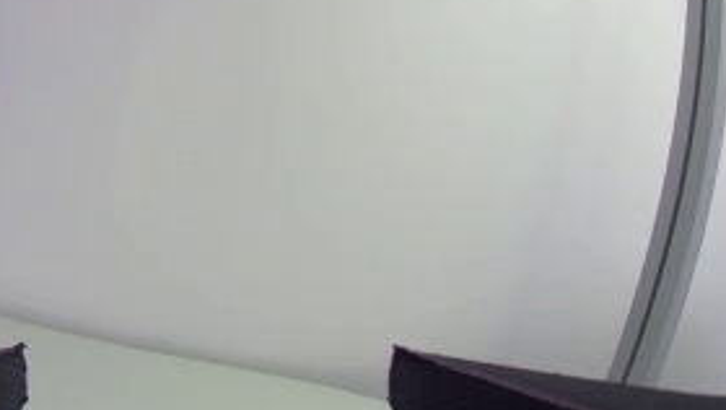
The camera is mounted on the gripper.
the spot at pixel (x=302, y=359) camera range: 0.778m
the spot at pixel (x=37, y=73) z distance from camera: 0.626m
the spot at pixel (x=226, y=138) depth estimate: 0.699m
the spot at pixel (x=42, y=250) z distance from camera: 0.666m
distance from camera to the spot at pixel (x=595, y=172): 0.837m
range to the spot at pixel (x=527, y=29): 0.772m
